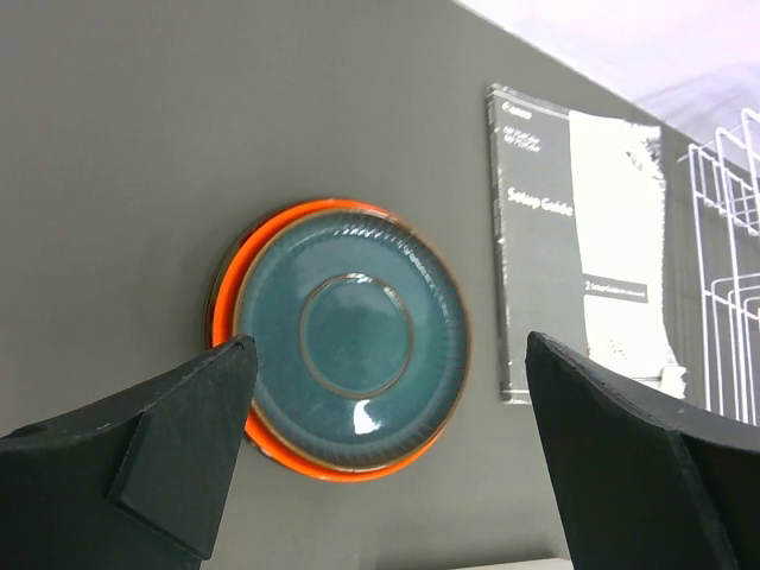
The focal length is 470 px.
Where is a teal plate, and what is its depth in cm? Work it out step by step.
Location: (352, 309)
Opposite edges: (324, 212), (385, 466)
Apparent span = sqrt((385 - 324)^2 + (466 - 212)^2) = 261 px
Actual span: about 14.1 cm
Depth = focal length * actual span / apparent span = 470 * 14.1 / 261 = 25.4 cm
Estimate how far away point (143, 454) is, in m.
0.083
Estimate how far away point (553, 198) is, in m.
0.387
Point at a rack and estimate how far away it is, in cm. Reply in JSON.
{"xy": [724, 189], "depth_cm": 54.5}
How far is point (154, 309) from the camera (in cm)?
23.5
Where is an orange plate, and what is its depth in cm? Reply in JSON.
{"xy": [252, 246], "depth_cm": 23.3}
